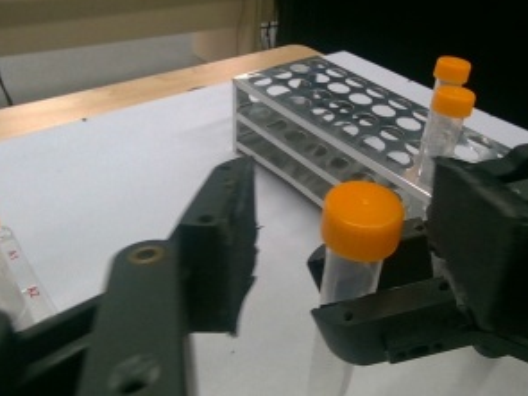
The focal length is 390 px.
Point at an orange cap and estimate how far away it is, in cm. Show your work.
Location: (364, 212)
Opposite edges: (323, 213), (401, 229)
Apparent size = √((401 − 323)² + (229 − 213)²) = 80 px
Actual size ≈ 1.9 cm
Distance from the camera = focal length × actual size / apparent size = 390 × 1.9 / 80 = 9.3 cm
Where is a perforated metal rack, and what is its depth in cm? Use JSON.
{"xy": [328, 129], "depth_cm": 27.0}
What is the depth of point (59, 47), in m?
1.320
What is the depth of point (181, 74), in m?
0.523
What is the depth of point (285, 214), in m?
0.304
